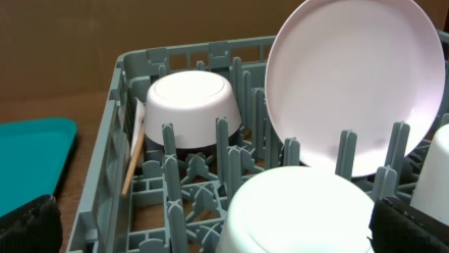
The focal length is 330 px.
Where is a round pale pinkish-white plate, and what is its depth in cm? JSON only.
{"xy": [355, 66], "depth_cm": 32.5}
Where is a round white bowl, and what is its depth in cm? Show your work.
Position in the image: (190, 97)
Endpoints: (147, 109), (237, 109)
Apparent size = 237 - 147 = 90 px
True size ~ 10.0 cm
Distance = focal length * true size / apparent size = 330 * 10.0 / 90 = 36.7 cm
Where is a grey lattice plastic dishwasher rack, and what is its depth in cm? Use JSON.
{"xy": [111, 250], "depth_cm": 23.0}
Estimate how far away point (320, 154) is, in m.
0.32
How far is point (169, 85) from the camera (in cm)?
38.3
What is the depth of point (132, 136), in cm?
41.6
